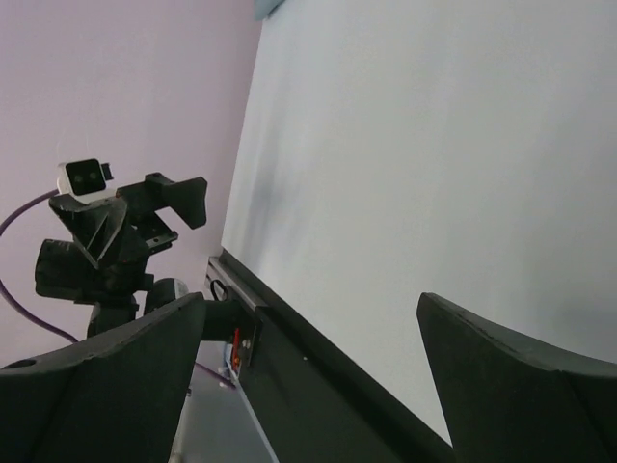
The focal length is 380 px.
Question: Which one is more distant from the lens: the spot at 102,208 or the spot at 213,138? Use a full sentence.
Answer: Depth comparison of the spot at 102,208 and the spot at 213,138: the farther is the spot at 213,138.

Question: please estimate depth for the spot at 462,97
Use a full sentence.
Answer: The distance between the lens and the spot at 462,97 is 0.249 meters.

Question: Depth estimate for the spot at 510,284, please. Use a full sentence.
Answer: From the lens, the spot at 510,284 is about 0.208 meters away.

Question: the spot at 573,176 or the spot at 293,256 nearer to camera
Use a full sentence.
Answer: Of the spot at 573,176 and the spot at 293,256, nearest the camera position is the spot at 573,176.

